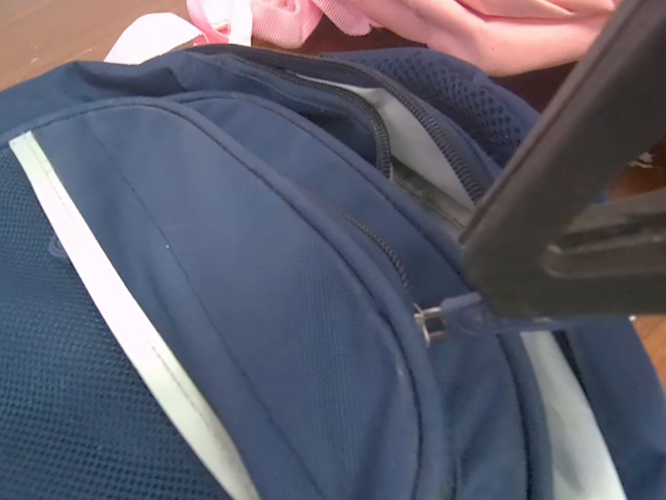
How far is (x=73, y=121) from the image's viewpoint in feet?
0.592

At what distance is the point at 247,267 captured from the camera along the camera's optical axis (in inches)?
4.73

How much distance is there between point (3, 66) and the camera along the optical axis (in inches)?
12.79

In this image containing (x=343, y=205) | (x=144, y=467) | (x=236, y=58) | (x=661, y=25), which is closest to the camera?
(x=661, y=25)

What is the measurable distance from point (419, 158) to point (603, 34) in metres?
0.097

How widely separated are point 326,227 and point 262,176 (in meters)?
0.030

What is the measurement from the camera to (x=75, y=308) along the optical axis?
0.435ft

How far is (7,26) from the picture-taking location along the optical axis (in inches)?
13.94

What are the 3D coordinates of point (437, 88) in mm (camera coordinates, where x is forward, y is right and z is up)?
(164, 36, 52)

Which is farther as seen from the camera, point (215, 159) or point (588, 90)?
point (215, 159)

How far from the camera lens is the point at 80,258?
0.463ft

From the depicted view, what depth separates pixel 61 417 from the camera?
4.52 inches

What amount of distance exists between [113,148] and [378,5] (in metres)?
0.123

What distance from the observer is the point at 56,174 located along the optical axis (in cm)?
16.6

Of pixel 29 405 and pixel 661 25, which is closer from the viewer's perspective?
pixel 661 25

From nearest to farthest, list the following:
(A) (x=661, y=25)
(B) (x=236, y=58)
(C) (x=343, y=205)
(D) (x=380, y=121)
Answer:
1. (A) (x=661, y=25)
2. (C) (x=343, y=205)
3. (D) (x=380, y=121)
4. (B) (x=236, y=58)

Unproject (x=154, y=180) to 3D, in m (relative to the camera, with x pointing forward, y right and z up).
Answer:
(0.152, -0.056, 0.020)

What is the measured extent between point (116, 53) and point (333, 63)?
0.577ft

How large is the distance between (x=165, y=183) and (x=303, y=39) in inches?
5.82

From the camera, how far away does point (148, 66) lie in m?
0.217

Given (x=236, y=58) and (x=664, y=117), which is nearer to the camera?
(x=664, y=117)

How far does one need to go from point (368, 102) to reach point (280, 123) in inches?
1.27

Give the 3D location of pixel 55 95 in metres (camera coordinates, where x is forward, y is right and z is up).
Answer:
(0.238, -0.136, 0.070)
